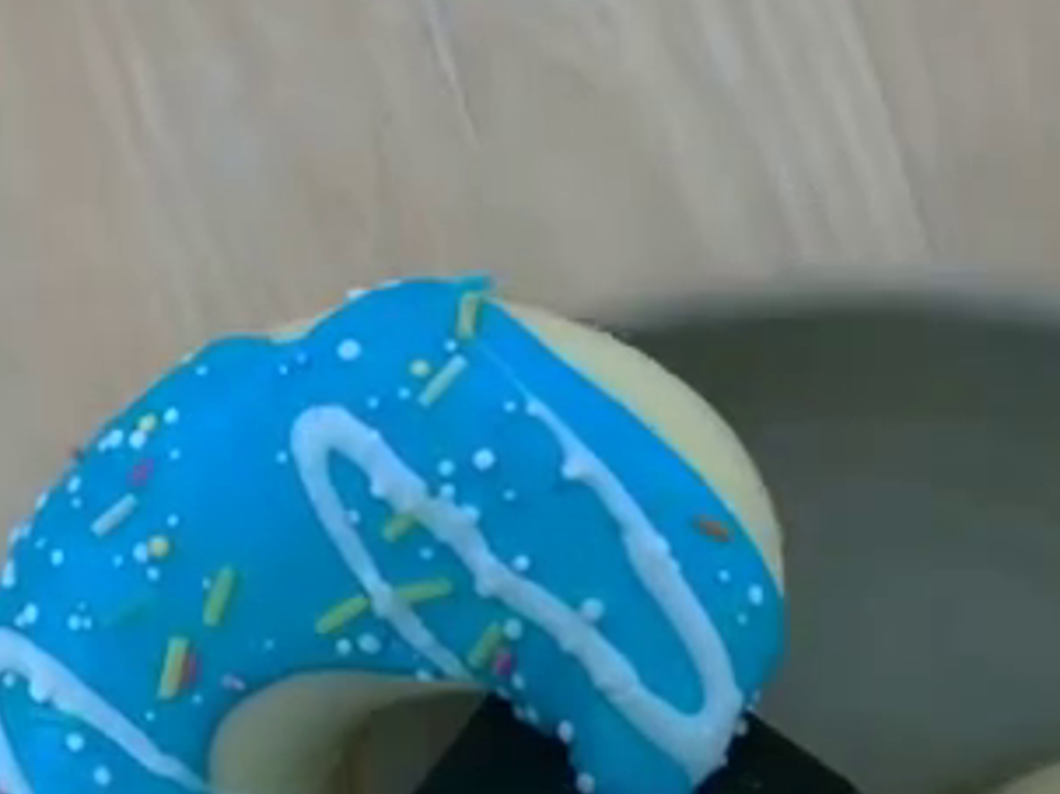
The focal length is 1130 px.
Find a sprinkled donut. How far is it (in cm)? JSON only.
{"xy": [418, 498], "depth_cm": 8.3}
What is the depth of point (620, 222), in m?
0.135
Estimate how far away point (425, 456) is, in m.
0.082
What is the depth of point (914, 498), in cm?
12.9
